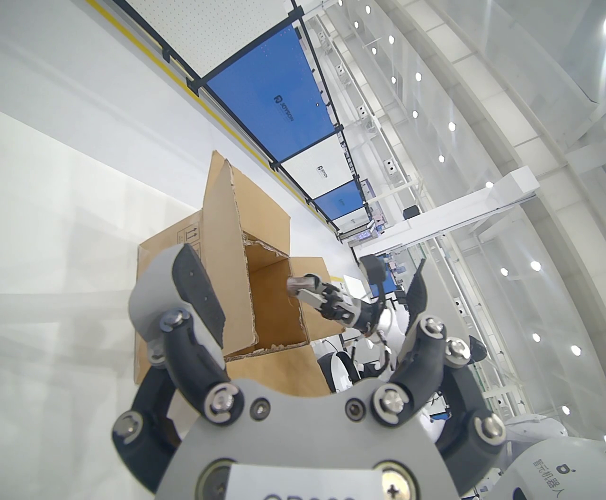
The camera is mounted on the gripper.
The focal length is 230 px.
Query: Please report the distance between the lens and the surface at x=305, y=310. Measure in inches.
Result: 22.5 inches.
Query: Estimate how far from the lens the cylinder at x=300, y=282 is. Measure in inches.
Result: 17.0 inches.
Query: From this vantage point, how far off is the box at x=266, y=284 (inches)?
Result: 24.4 inches.
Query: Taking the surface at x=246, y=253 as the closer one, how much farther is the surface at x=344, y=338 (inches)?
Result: 101.9 inches.
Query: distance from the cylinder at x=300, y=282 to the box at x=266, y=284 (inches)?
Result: 8.4 inches.
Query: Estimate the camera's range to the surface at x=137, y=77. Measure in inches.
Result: 55.4 inches.
